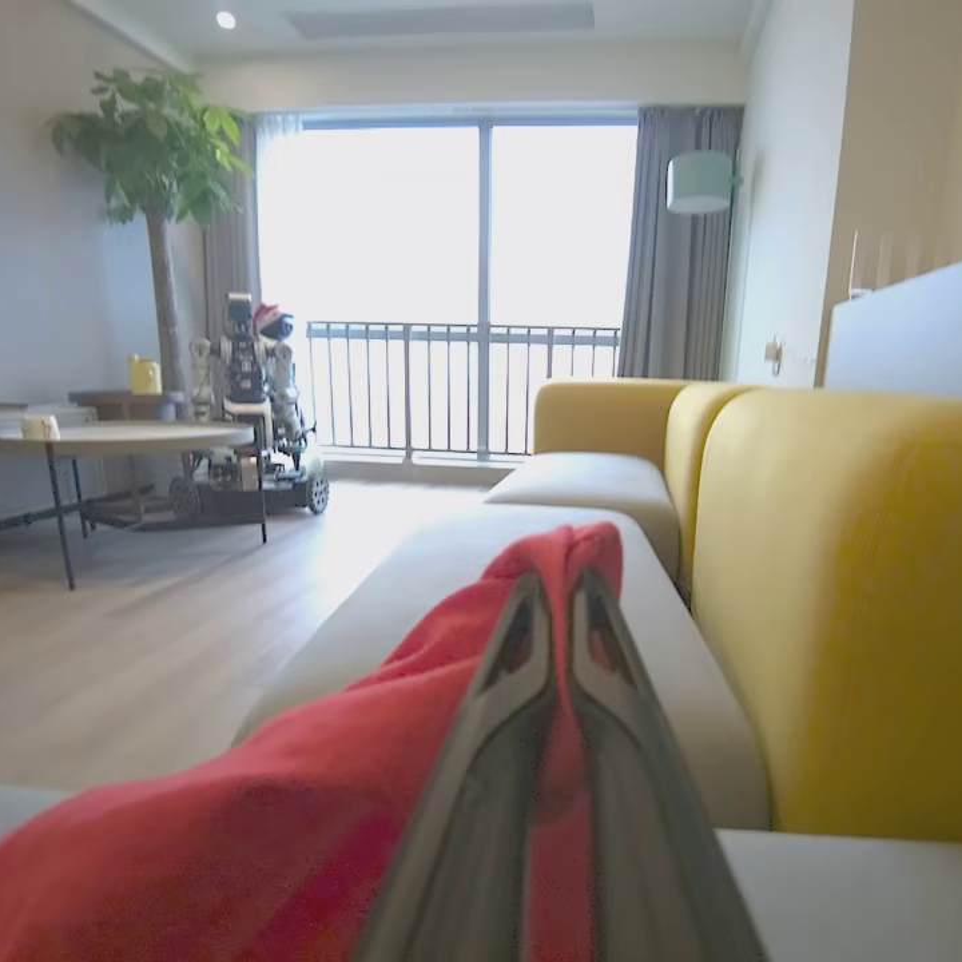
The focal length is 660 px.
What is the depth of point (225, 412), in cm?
259.3
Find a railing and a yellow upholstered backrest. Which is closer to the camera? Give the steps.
Railing: pixel (412, 392), depth ≈ 358.5 cm
Yellow upholstered backrest: pixel (946, 559), depth ≈ 50.8 cm
Compare the depths: 50.8 < 358.5
Closer to the camera: yellow upholstered backrest
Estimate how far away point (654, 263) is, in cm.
319.7
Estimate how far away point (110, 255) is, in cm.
283.8
